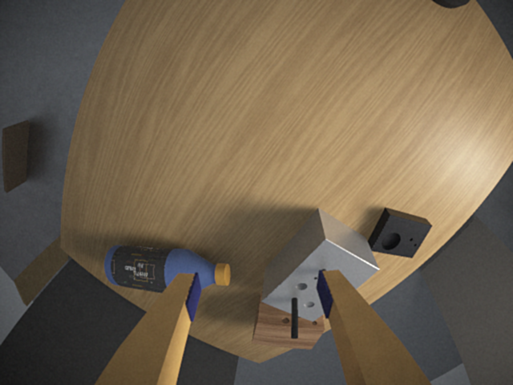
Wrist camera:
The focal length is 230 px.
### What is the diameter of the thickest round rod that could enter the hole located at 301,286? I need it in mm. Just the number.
13

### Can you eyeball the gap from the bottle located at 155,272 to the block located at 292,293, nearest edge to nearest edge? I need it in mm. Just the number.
47

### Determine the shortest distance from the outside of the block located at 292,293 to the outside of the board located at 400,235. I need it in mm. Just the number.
6

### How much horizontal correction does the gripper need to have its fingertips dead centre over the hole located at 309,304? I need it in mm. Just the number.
177

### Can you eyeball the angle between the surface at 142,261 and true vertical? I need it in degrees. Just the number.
26

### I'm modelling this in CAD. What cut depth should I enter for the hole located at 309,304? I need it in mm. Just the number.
3

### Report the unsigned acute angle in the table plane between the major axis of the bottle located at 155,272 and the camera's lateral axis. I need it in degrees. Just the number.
6

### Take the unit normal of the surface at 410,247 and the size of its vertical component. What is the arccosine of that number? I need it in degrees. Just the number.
1

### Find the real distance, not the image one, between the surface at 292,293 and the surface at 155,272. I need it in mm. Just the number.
178

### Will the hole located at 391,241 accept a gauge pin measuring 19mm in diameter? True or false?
true

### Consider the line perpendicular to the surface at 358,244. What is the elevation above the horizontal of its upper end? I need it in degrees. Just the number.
0

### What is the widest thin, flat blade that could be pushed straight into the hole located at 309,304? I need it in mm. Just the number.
13

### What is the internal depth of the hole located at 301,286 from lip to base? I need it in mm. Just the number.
6

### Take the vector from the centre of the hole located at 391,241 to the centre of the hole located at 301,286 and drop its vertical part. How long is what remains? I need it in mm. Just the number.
125

